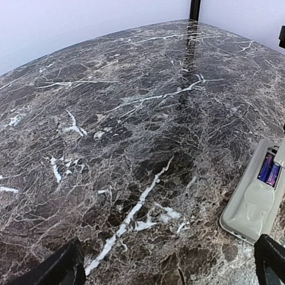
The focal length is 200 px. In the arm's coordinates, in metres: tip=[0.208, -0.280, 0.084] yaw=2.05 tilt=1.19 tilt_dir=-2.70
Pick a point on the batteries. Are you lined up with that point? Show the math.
Batteries: at (270, 171)
Where the gripper would land if it went straight down: (163, 272)
Gap right in the picture ≈ 0.114 m
Gap up in the picture ≈ 0.091 m
Picture right, in the arm's axes = (cos(yaw), sin(yaw)) = (cos(2.05), sin(2.05)) = (-0.461, 0.887)
Picture up, in the arm's axes = (-sin(yaw), cos(yaw)) = (-0.887, -0.461)
Move = gap right × picture right + gap up × picture up = 0.114 × (-0.461, 0.887) + 0.091 × (-0.887, -0.461) = (-0.133, 0.059) m
New position = tip + move = (0.208, -0.280) + (-0.133, 0.059) = (0.075, -0.221) m
Distance to move = √((-0.133)² + 0.059²) = 0.145 m
Lined up (within 0.02 m)? 0.145 ≥ 0.02, so no
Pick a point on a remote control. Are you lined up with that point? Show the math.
Remote control: at (254, 205)
Where the gripper would land if it went straight down: (163, 272)
Gap right in the picture ≈ 0.082 m
Gap up in the picture ≈ 0.052 m
Picture right, in the arm's axes = (cos(yaw), sin(yaw)) = (cos(2.05), sin(2.05)) = (-0.461, 0.887)
Picture up, in the arm's axes = (-sin(yaw), cos(yaw)) = (-0.887, -0.461)
Move = gap right × picture right + gap up × picture up = 0.082 × (-0.461, 0.887) + 0.052 × (-0.887, -0.461) = (-0.084, 0.049) m
New position = tip + move = (0.208, -0.280) + (-0.084, 0.049) = (0.124, -0.231) m
Distance to move = √((-0.084)² + 0.049²) = 0.097 m
Lined up (within 0.02 m)? 0.097 ≥ 0.02, so no
